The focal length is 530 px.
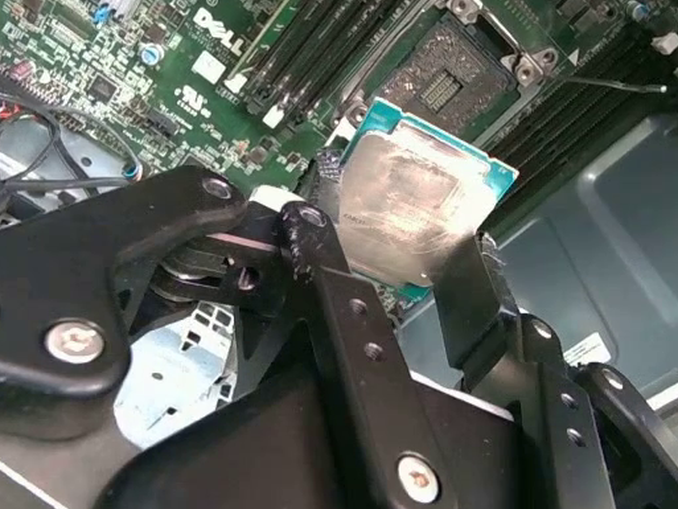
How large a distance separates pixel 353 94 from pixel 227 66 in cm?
6.4

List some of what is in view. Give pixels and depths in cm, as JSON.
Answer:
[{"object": "cpu", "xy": [406, 197], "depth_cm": 14.1}, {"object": "thin metal rod", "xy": [611, 83], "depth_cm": 25.5}]

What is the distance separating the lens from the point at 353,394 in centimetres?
7.0

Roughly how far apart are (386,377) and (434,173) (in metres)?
0.075

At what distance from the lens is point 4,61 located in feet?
0.876

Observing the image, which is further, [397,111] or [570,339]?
[570,339]

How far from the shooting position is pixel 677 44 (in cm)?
22.8

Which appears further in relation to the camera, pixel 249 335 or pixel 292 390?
pixel 249 335

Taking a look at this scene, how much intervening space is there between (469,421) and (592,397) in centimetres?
3.7

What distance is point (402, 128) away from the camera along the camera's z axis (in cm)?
13.4

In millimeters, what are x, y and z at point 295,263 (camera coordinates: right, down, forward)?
(-8, 2, 99)

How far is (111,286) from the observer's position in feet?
0.240

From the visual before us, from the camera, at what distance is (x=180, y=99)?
274 millimetres

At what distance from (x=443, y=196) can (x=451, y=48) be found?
0.140 meters

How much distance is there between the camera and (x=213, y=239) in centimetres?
10.2

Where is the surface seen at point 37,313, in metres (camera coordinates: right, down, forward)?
(-0.036, 0.007, 0.063)

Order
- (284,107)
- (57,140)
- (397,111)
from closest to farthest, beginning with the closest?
(397,111), (284,107), (57,140)

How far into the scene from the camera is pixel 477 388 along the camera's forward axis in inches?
4.48
